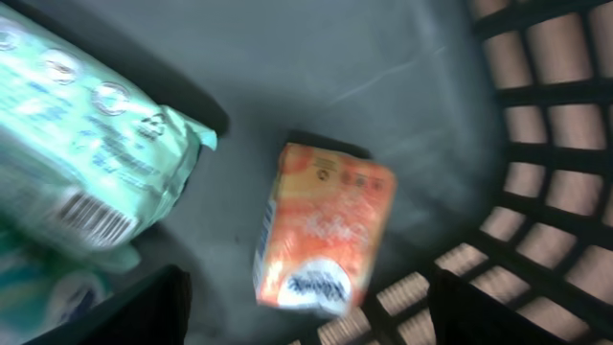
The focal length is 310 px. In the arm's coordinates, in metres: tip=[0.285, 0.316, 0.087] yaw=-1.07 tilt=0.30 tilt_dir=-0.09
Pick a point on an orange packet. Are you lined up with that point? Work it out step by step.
Orange packet: at (332, 191)
Spot straight below the gripper: (288, 229)
Offset right in the image ≈ 0.020 m
Offset up in the image ≈ 0.016 m
Image right, in the arm's axes = (cos(yaw), sin(yaw)) = (cos(-1.07), sin(-1.07)) = (0.480, -0.877)
Image up, in the arm's axes = (-sin(yaw), cos(yaw)) = (0.877, 0.480)
Move = offset right × image right + offset up × image up = 0.020 × (0.480, -0.877) + 0.016 × (0.877, 0.480) = (0.024, -0.010) m
Goal = tip + move = (0.285, 0.316) + (0.024, -0.010) = (0.309, 0.306) m
Distance to move = √(0.024² + (-0.010)²) = 0.026 m
Lined up (within 0.02 m)? 0.026 ≥ 0.02, so no
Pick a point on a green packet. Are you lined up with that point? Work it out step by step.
Green packet: at (101, 148)
Spot straight below the gripper: (288, 229)
Offset right in the image ≈ -0.072 m
Offset up in the image ≈ 0.036 m
Image right, in the arm's axes = (cos(yaw), sin(yaw)) = (cos(-1.07), sin(-1.07)) = (0.480, -0.877)
Image up, in the arm's axes = (-sin(yaw), cos(yaw)) = (0.877, 0.480)
Move = offset right × image right + offset up × image up = -0.072 × (0.480, -0.877) + 0.036 × (0.877, 0.480) = (-0.003, 0.080) m
Goal = tip + move = (0.285, 0.316) + (-0.003, 0.080) = (0.282, 0.396) m
Distance to move = √((-0.003)² + 0.080²) = 0.080 m
Lined up (within 0.02 m)? 0.080 ≥ 0.02, so no
